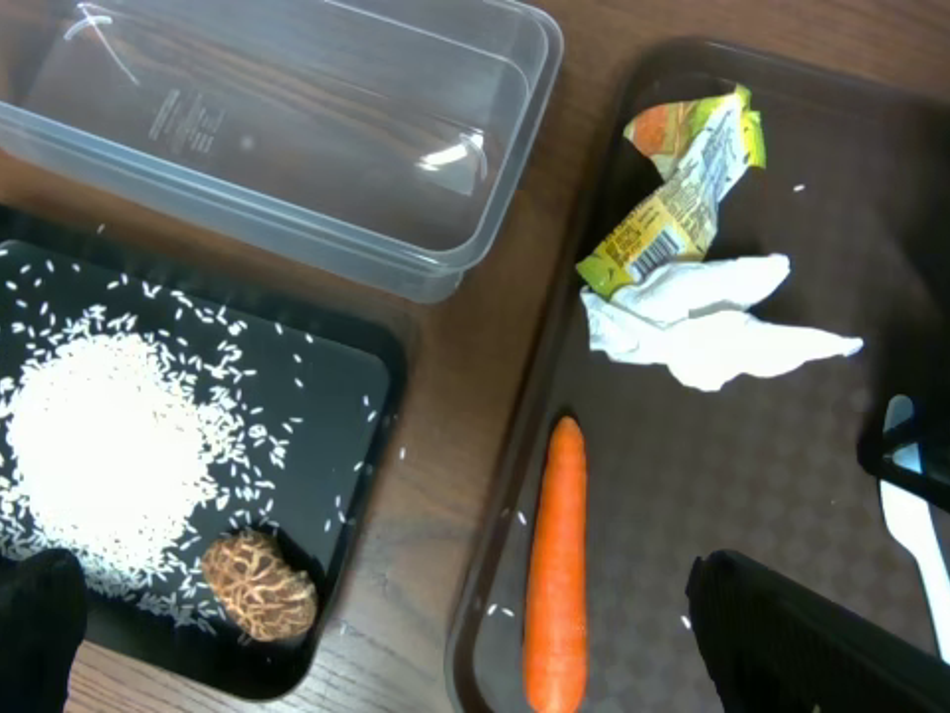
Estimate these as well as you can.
Best lateral move for the gripper to clear the white tissue: left.
The black tray @ (725, 468) lies, in relation to the carrot, on the right side of it in the image.
Vertical direction in the photo, the white tissue to the carrot: down.
Toward the white tissue, the black tray @ (725, 468) must move in the image in this vertical direction: up.
